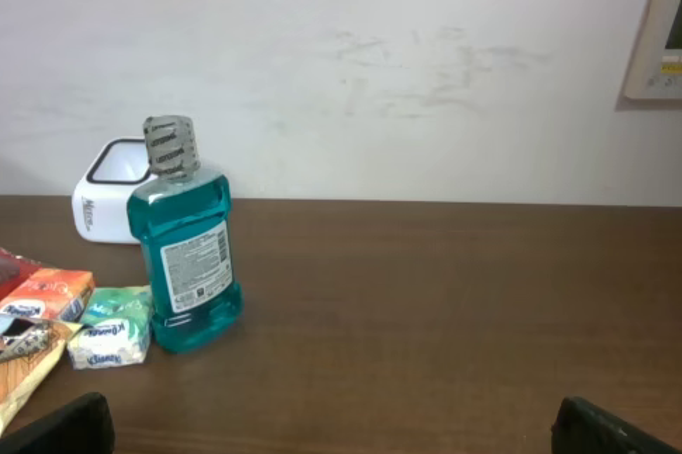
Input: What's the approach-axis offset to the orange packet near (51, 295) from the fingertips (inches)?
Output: 10.0 inches
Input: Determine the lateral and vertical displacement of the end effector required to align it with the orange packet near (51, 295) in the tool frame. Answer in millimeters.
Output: left by 235 millimeters, then down by 120 millimeters
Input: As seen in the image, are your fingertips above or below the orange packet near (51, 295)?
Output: below
